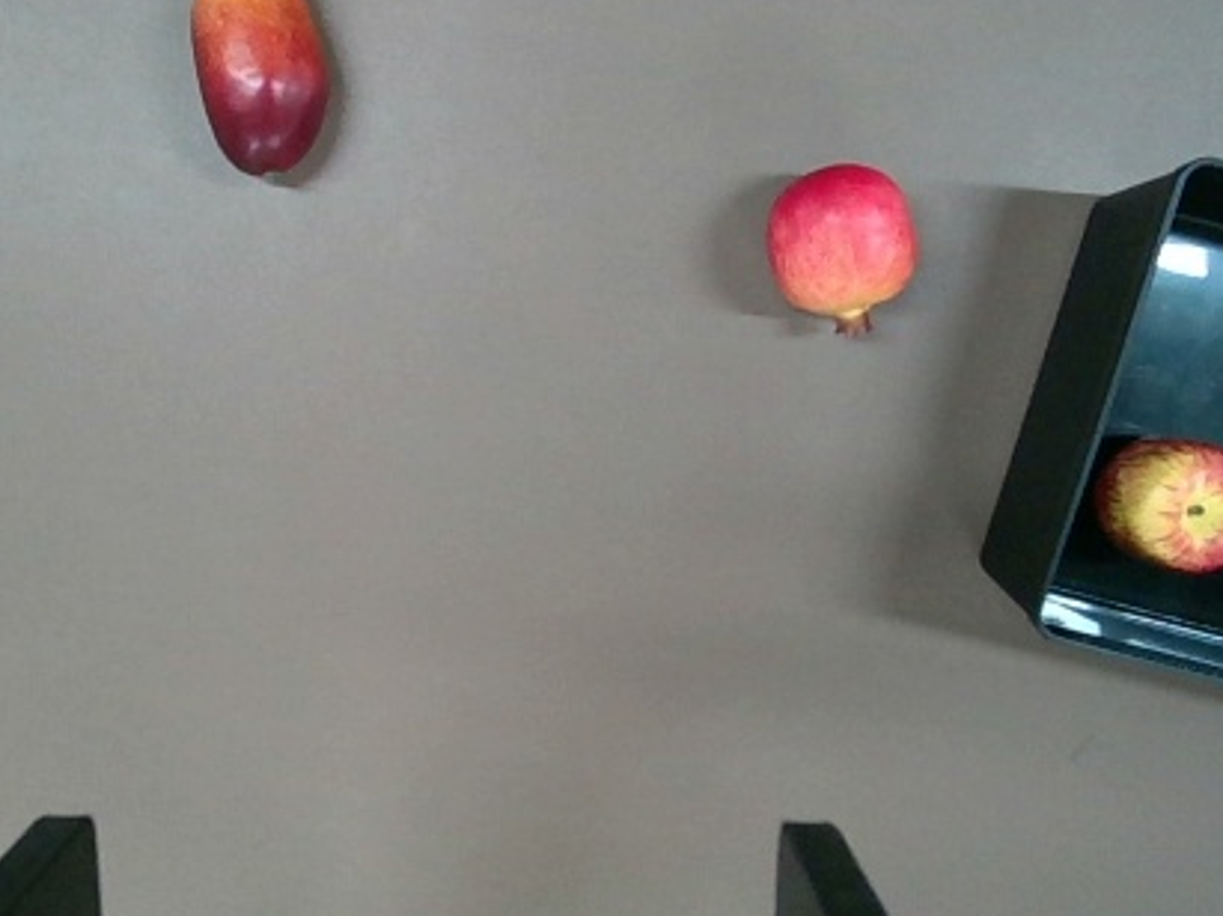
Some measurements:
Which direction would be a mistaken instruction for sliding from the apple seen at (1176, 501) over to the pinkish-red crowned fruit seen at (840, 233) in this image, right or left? Right
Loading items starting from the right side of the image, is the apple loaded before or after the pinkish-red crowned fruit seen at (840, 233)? Before
